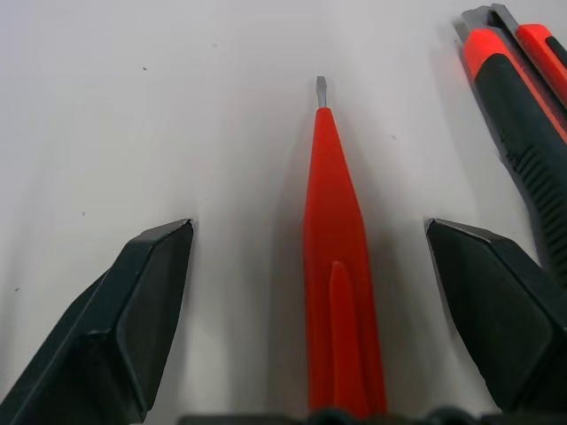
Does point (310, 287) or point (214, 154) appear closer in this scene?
point (310, 287)

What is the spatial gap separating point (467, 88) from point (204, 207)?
0.096 m

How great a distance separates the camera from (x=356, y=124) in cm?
11.3

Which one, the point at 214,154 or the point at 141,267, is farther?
the point at 214,154

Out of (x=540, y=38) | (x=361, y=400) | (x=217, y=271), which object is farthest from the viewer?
(x=540, y=38)

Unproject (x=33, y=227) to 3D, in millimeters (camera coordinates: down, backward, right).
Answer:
(3, -100, -72)

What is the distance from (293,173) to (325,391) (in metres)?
0.060

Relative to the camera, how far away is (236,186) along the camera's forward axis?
10.4 cm

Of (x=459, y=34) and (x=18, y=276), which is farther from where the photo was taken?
(x=459, y=34)

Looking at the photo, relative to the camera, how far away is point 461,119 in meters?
0.112

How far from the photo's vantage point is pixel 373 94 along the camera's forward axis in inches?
4.69

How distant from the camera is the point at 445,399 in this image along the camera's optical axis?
80mm

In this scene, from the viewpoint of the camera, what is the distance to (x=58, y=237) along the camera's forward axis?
0.322 feet

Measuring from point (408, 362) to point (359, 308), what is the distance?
2.1cm

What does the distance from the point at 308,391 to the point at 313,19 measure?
132 millimetres

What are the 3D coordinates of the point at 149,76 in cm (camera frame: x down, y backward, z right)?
(-5.0, -12.6, -4.9)

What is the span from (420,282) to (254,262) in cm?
4.4

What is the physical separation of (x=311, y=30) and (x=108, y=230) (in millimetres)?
104

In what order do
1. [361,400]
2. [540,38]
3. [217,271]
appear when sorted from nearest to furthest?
[361,400], [217,271], [540,38]

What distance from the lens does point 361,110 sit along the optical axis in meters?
0.116

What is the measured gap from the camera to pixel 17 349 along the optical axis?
0.278ft

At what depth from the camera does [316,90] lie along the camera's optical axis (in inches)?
4.74

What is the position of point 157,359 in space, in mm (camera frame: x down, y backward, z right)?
(30, -73, -27)
